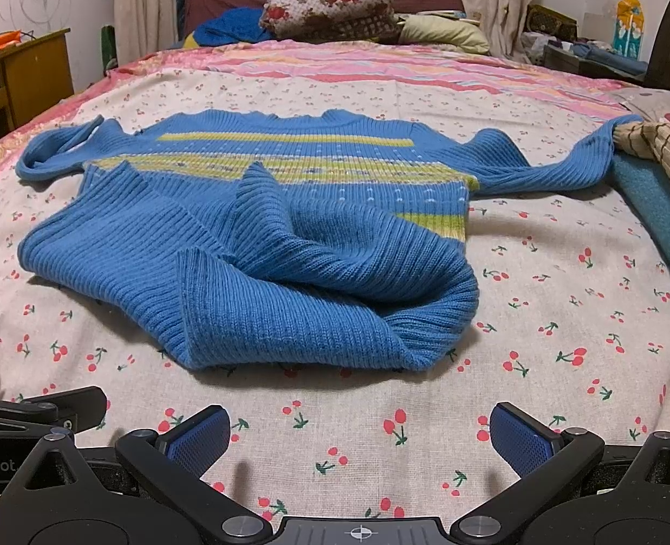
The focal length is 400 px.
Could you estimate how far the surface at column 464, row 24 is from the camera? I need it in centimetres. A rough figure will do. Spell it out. One hundred forty-seven centimetres
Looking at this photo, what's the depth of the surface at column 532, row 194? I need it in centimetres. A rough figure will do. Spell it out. Thirty-three centimetres
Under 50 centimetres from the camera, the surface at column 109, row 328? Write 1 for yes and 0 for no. 1
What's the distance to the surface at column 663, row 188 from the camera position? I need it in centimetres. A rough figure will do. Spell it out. Twenty-seven centimetres
